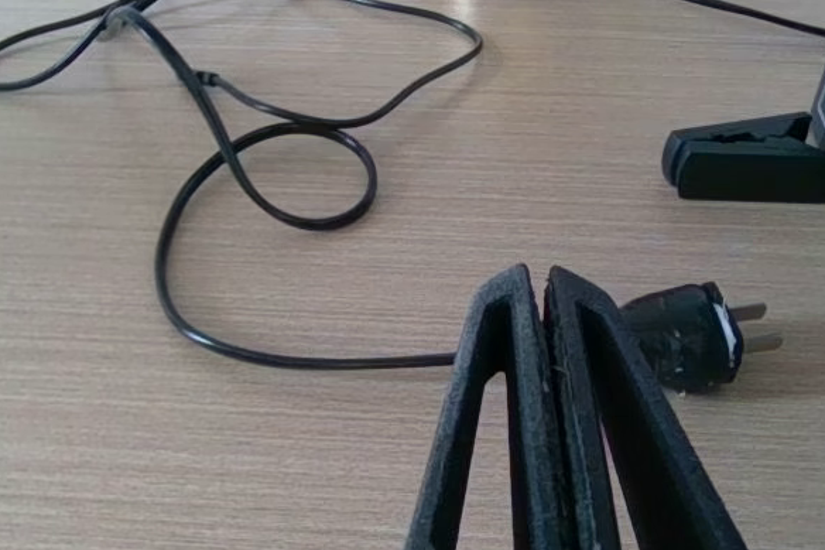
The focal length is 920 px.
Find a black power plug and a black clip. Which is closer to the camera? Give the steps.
Black power plug: pixel (681, 320), depth: about 26.7 cm
Black clip: pixel (745, 160), depth: about 33.6 cm
Depths: 26.7 < 33.6
Closer to the camera: black power plug
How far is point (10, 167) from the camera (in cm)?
35.7
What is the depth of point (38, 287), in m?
0.310
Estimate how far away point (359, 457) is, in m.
0.258
